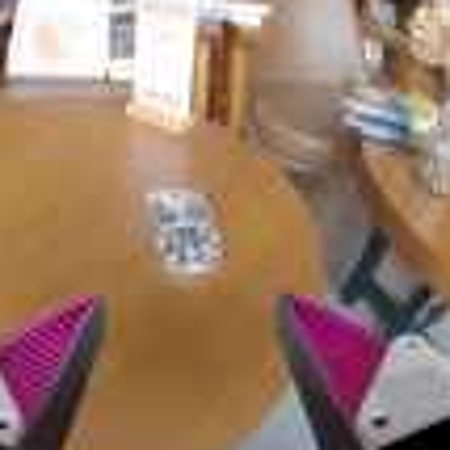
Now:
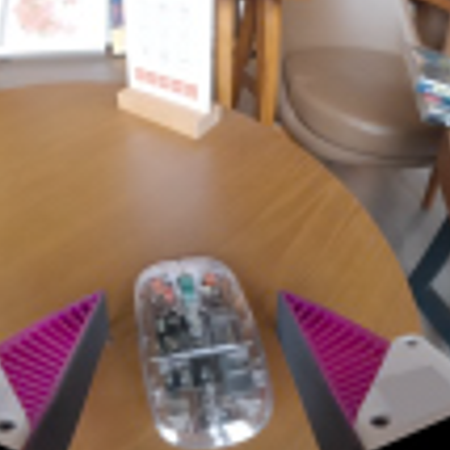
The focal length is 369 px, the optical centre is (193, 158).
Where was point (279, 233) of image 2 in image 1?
[229, 183]
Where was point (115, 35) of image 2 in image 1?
[114, 65]
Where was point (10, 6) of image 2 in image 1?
[25, 32]
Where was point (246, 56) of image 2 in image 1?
[218, 89]
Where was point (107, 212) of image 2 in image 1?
[125, 169]
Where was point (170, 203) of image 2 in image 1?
[163, 166]
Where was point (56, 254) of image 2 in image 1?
[95, 188]
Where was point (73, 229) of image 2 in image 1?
[105, 176]
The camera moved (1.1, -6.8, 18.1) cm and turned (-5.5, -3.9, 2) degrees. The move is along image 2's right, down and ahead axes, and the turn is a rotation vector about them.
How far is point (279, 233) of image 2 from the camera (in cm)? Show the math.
Match in image 1: (229, 183)
Lens distortion: small
Corrected for the turn = (229, 183) rotated by (5.5, 3.9, -2) degrees = (255, 146)
Disparity in y = 146 - 233 = -87 px
Pixels from centre = 146 - 158 = -12 px
Depth = (focal length * move down - pixels from centre * move ahead) / disparity = (369 * (-6.8) - (-12) * 18.1) / (-87) = (-2509.2 - (-217.2)) / (-87) = -2292 / (-87) = 26.3 cm
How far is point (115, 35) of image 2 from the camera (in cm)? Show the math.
Match in image 1: (114, 65)
Lens distortion: too large to triangulate
Estimated depth ≈ 80.8 cm
